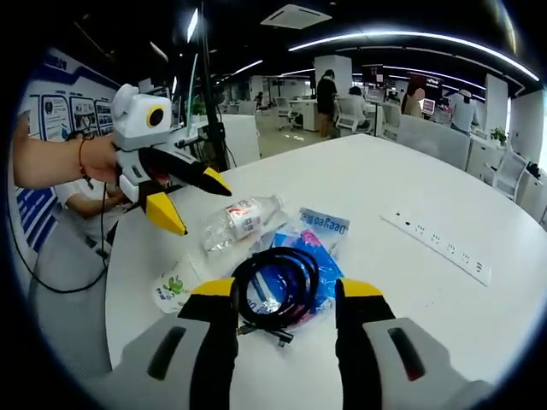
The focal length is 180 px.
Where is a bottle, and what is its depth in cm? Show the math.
Location: (228, 225)
Endpoints: (231, 205), (248, 234)
Span in pixels = √((248 − 231)² + (234 − 205)²) = 34 px
Physical span ≈ 5.7 cm
Distance = focal length × physical span ÷ span in pixels = 180 × 5.7 ÷ 34 = 30.2 cm
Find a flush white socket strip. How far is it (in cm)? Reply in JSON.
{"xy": [416, 228], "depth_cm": 28.7}
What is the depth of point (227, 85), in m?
4.81
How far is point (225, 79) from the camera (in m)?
4.63
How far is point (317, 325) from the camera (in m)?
0.18
